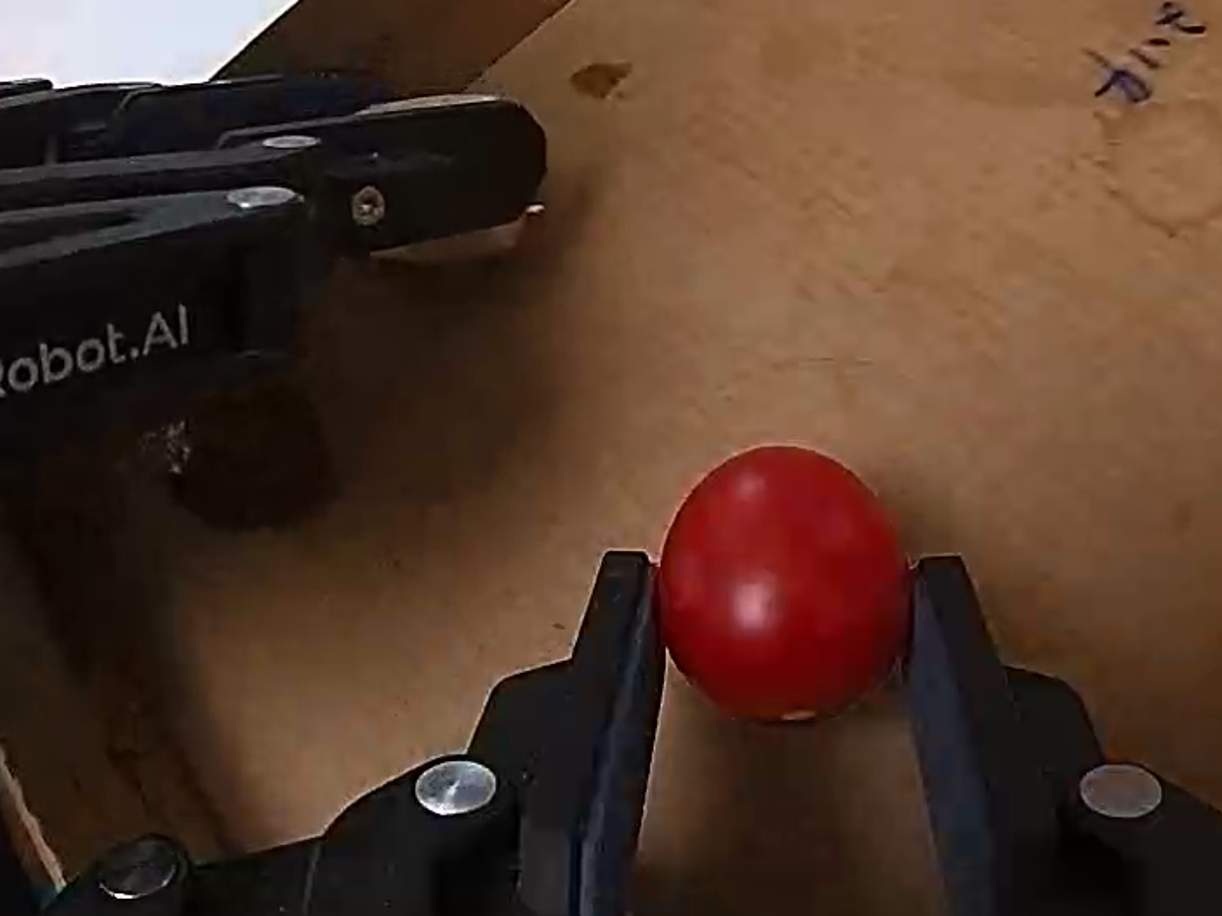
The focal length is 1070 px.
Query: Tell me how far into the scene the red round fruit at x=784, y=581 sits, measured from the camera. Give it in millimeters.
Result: 109 millimeters.
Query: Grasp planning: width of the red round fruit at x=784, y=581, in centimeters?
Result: Looks like 2.8 centimeters.
